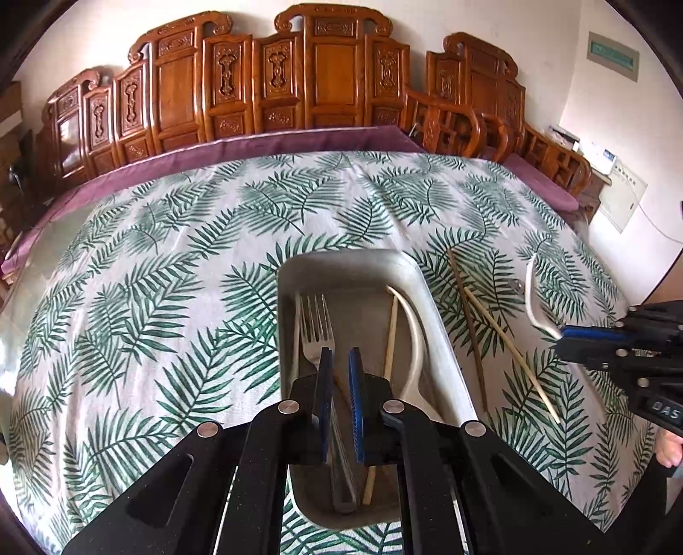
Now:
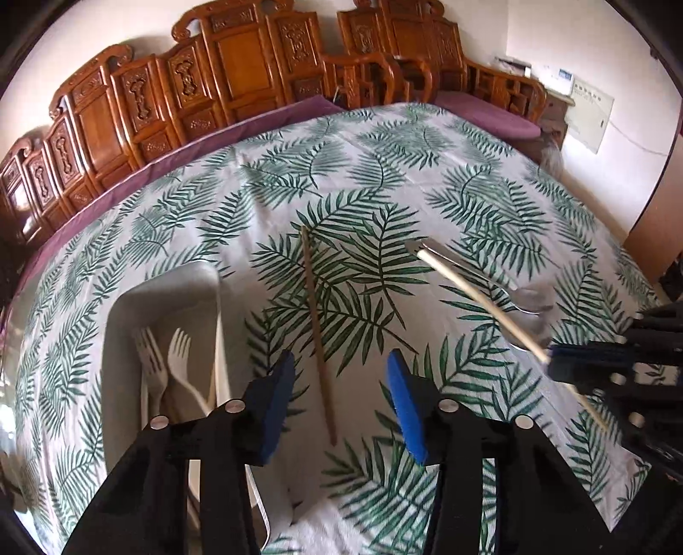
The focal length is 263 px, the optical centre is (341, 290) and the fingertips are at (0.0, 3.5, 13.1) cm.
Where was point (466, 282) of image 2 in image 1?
[545, 317]
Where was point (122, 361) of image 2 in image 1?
[280, 322]
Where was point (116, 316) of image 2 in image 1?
[283, 275]
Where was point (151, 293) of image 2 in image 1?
[322, 264]
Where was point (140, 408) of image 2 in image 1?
[289, 374]
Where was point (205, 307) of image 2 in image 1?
[362, 293]
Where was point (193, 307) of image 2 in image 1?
[352, 289]
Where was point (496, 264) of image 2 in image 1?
[559, 308]
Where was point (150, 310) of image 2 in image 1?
[313, 280]
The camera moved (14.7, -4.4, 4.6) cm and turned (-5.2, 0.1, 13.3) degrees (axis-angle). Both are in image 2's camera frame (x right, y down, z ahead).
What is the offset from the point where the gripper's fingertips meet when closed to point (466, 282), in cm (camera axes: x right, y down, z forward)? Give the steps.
Match in image 1: (545, 317)
Lens distortion: too large to triangulate
Estimated depth ≈ 21.1 cm
Right of the camera ≈ 11.0 cm
Down from the camera ≈ -0.7 cm
From the fingertips = (right, down, depth) - fingertips = (11.0, -0.7, 21.1) - (0.0, 3.5, 13.1) = (11.0, -4.2, 8.0) cm
Between the fingers? no
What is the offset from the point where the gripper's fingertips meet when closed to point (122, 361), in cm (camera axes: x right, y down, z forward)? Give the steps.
Match in image 1: (280, 322)
Lens distortion: too large to triangulate
Estimated depth ≈ 16.0 cm
Right of the camera ≈ -18.6 cm
Down from the camera ≈ 6.1 cm
From the fingertips = (right, down, depth) - fingertips = (-18.6, 6.1, 16.0) - (0.0, 3.5, 13.1) = (-18.6, 2.6, 2.9) cm
Between the fingers? no
